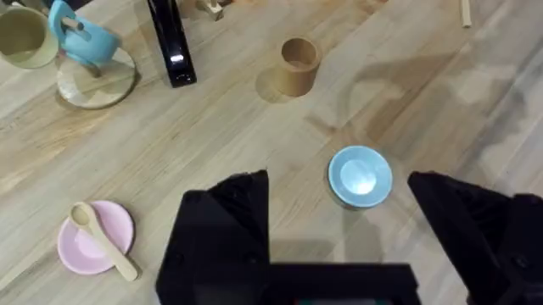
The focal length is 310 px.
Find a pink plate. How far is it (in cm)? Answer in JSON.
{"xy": [83, 257], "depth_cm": 33.4}
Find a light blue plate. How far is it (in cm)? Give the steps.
Position in the image: (359, 169)
Endpoints: (328, 176), (392, 176)
Size in the image = 392 - 328 = 64 px
True size ~ 8.0 cm
Distance = focal length * true size / size in the image = 310 * 8.0 / 64 = 38.8 cm
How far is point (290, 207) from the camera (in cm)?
37.3
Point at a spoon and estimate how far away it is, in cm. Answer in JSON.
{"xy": [83, 217], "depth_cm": 34.0}
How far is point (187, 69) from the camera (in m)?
0.411
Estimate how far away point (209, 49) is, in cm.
44.8
